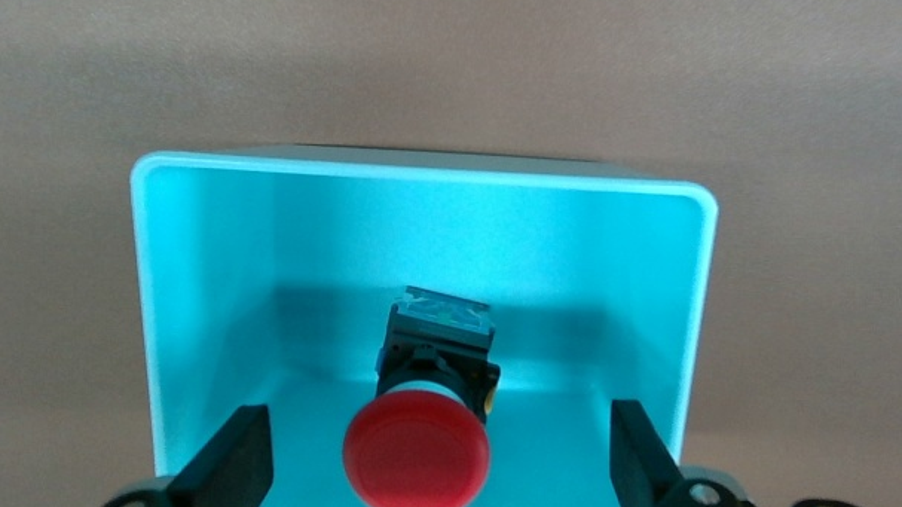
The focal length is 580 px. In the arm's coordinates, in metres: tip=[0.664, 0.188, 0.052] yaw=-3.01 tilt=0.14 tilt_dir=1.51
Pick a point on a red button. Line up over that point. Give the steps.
Red button: at (424, 422)
Where the gripper would land: (444, 416)
Error right in the image ≈ -0.003 m
Error up in the image ≈ 0.011 m
Image right, in the arm's axes = (cos(yaw), sin(yaw)) = (cos(-3.01), sin(-3.01)) = (-0.991, -0.131)
Image up, in the arm's axes = (-sin(yaw), cos(yaw)) = (0.131, -0.991)
Move = error right · image right + error up · image up = -0.003 · (-0.991, -0.131) + 0.011 · (0.131, -0.991) = (0.004, -0.011) m
New position = tip + move = (0.664, 0.188) + (0.004, -0.011) = (0.668, 0.177) m
Distance to move = √(0.004² + (-0.011)²) = 0.012 m
Lined up to begin with (within 0.02 m)? 0.012 < 0.02, so yes
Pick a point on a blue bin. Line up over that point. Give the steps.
Blue bin: at (691, 283)
Where the gripper would land: (444, 416)
Error right in the image ≈ 0.065 m
Error up in the image ≈ 0.043 m
Image right, in the arm's axes = (cos(yaw), sin(yaw)) = (cos(-3.01), sin(-3.01)) = (-0.991, -0.131)
Image up, in the arm's axes = (-sin(yaw), cos(yaw)) = (0.131, -0.991)
Move = error right · image right + error up · image up = 0.065 · (-0.991, -0.131) + 0.043 · (0.131, -0.991) = (-0.059, -0.051) m
New position = tip + move = (0.664, 0.188) + (-0.059, -0.051) = (0.605, 0.137) m
Distance to move = √((-0.059)² + (-0.051)²) = 0.078 m
Lined up to begin with (within 0.02 m)? 0.078 ≥ 0.02, so no
